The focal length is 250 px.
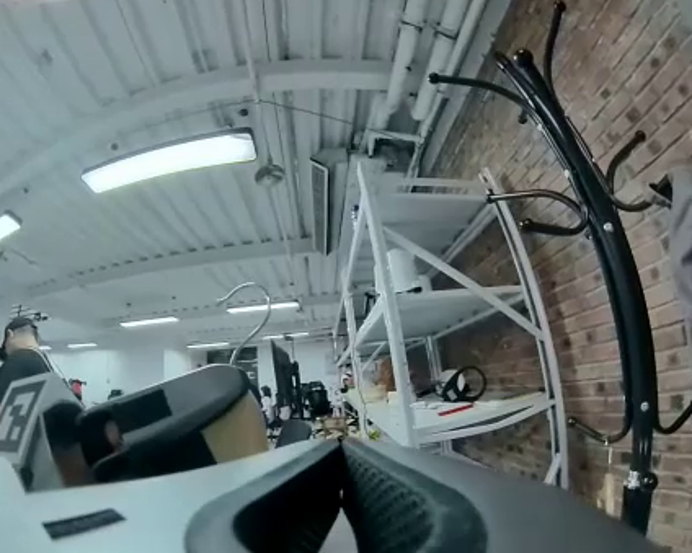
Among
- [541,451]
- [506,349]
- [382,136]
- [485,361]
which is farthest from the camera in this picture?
[382,136]

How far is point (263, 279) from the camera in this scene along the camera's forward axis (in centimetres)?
377.1

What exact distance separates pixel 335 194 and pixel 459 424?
6.003 feet

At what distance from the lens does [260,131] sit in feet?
5.203

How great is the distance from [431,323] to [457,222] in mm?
538

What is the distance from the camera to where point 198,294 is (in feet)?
12.444

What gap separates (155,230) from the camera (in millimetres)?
2343

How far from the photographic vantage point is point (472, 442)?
3.989 ft

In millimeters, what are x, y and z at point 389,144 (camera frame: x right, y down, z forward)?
(322, -1003, 1794)

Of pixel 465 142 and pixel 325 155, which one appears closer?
pixel 465 142

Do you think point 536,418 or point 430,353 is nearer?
point 536,418

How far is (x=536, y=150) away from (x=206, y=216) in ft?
8.684

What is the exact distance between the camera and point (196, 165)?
137.4cm

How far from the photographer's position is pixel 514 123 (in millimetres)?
907

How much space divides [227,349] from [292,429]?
3048mm

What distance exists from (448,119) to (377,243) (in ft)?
3.953

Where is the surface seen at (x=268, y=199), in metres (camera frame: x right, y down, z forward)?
(-0.740, -0.755, 2.332)

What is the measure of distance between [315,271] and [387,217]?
2743 mm

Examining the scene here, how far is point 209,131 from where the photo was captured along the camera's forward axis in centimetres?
155.2

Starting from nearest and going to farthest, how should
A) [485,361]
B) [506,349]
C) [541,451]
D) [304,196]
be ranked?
[541,451] → [506,349] → [485,361] → [304,196]

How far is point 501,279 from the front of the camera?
3.608 ft

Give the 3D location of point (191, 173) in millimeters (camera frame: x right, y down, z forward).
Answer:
(-1266, -899, 1842)
